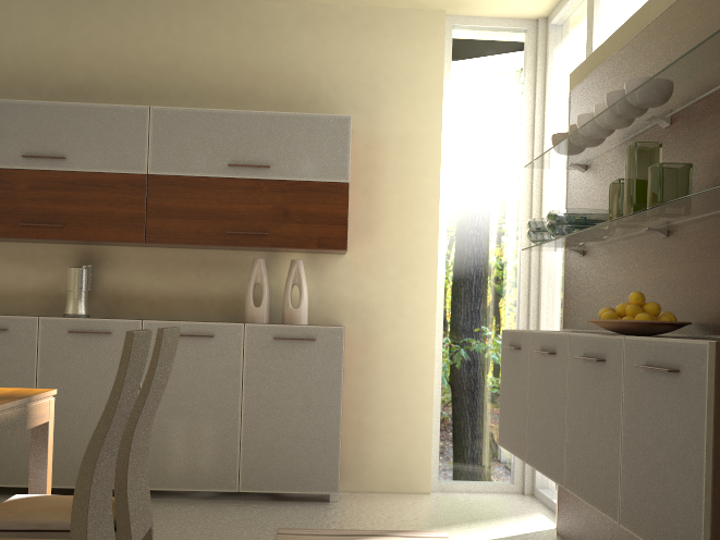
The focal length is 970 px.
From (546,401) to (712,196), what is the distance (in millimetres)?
1388

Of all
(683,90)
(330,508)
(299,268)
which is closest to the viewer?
(683,90)

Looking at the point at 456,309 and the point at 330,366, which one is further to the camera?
the point at 456,309

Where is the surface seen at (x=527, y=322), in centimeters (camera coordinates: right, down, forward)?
(106, 33, 607)

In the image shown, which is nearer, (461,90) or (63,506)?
(63,506)

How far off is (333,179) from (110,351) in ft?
5.29

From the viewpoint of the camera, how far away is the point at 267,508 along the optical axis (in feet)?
17.3

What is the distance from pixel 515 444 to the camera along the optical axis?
4.31m

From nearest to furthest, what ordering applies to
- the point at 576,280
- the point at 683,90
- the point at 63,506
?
the point at 63,506, the point at 683,90, the point at 576,280

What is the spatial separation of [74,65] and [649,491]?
4.53 m

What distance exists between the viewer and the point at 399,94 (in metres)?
6.00

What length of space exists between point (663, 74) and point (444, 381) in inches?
133

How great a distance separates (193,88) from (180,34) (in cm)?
34

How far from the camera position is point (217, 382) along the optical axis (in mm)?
5516

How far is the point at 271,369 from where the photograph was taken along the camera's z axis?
554 centimetres

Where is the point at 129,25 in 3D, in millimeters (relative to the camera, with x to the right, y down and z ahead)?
(-1401, -1482, 5932)

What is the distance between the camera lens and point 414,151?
5.99 m

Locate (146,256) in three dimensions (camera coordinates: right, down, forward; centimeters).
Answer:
(-129, -8, 587)

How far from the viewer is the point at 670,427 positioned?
8.17 feet

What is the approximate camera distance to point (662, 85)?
10.1ft

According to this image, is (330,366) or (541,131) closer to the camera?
(330,366)

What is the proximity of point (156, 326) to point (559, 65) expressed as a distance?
2.84 metres

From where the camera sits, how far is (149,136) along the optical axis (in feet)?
18.3
